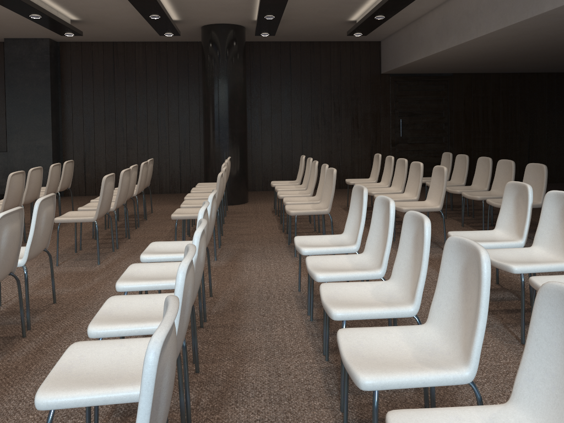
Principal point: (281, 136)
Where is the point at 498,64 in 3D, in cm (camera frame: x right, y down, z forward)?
(407, -136, 909)

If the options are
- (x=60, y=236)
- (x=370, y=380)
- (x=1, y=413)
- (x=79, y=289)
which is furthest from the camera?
(x=60, y=236)

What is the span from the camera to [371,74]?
10.3 m

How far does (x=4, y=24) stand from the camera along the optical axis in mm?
8121

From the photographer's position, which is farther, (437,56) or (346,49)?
(346,49)

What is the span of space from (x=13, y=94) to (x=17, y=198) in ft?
15.0

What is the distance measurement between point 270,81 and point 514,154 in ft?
18.5

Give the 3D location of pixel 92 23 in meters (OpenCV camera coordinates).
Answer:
(-3.21, -1.92, 8.19)

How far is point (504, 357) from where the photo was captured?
283 cm

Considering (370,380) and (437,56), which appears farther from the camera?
(437,56)

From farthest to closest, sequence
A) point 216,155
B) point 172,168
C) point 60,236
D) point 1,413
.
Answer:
point 172,168
point 216,155
point 60,236
point 1,413

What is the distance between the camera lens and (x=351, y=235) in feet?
12.6

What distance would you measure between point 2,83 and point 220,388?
30.3ft

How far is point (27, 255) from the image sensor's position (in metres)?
3.35

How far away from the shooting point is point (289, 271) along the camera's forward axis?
4.56m

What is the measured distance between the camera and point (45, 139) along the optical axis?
30.9ft

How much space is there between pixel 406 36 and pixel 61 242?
6.51 meters

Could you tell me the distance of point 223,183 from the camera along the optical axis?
17.0ft

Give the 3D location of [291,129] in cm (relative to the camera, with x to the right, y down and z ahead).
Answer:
(19, -17, 1023)

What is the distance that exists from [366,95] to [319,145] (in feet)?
4.84

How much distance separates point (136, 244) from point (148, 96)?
4879mm

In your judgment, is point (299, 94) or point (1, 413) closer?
point (1, 413)

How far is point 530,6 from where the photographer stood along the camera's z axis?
5.02 meters
